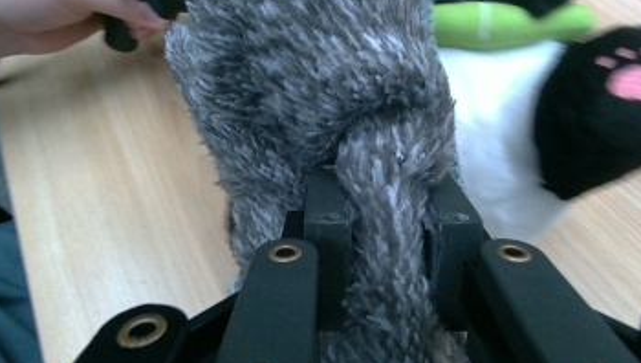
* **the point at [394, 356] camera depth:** 75 millimeters
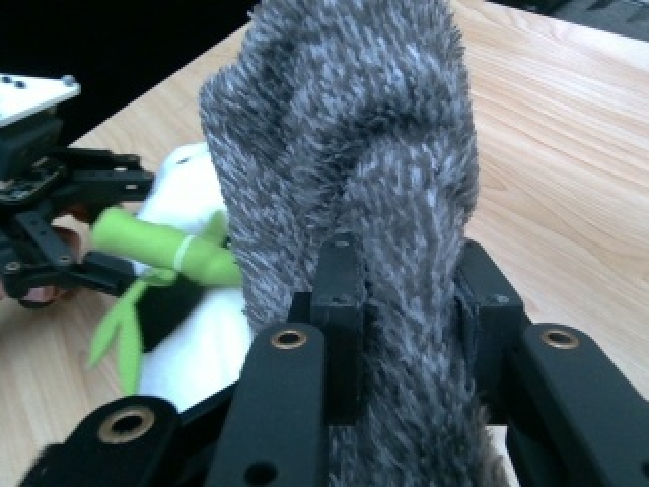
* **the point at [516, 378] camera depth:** 69 millimeters
